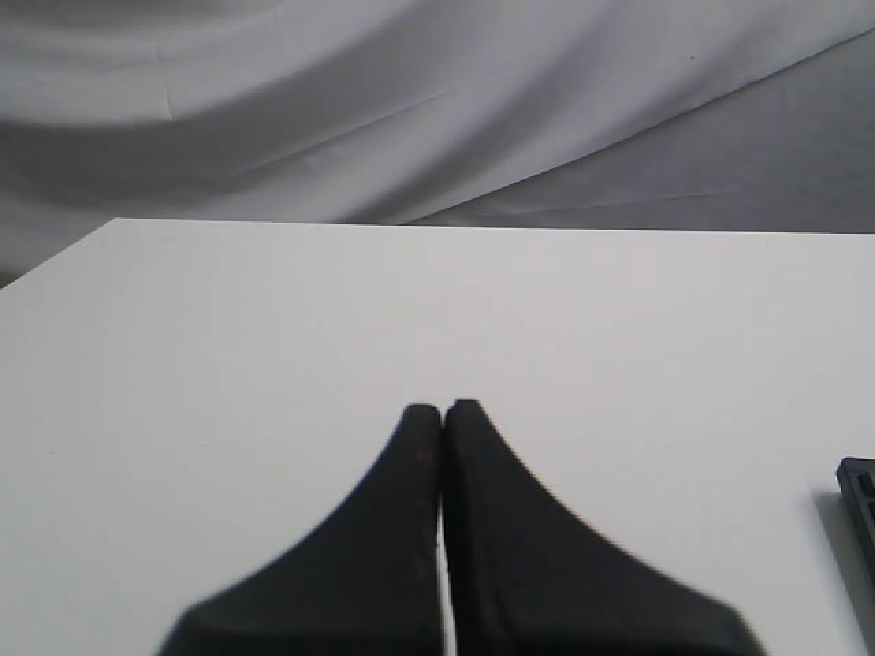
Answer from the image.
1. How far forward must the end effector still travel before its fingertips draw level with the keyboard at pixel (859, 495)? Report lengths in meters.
About 0.159 meters along the axis.
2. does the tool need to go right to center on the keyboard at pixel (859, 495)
Yes.
